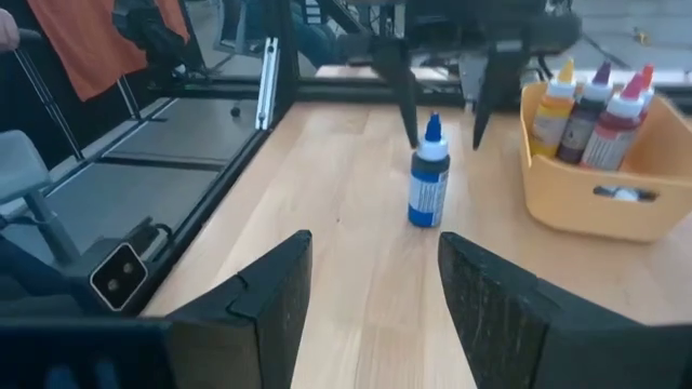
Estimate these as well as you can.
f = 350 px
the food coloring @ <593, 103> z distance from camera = 14 inches
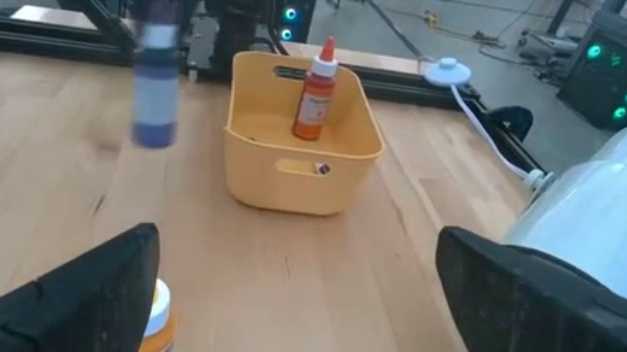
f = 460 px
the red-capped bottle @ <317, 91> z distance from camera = 20 inches
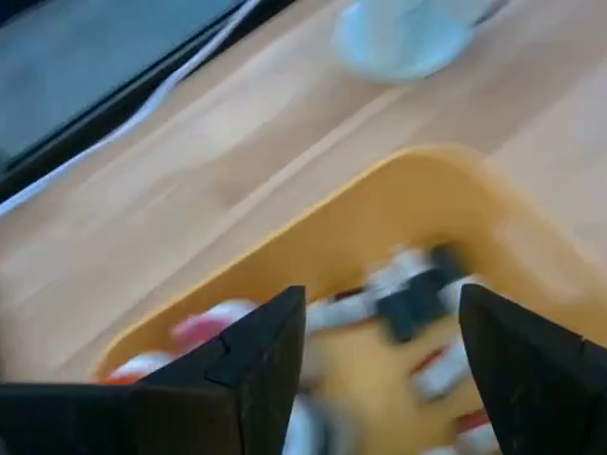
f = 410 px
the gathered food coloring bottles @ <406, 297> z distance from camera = 9 inches
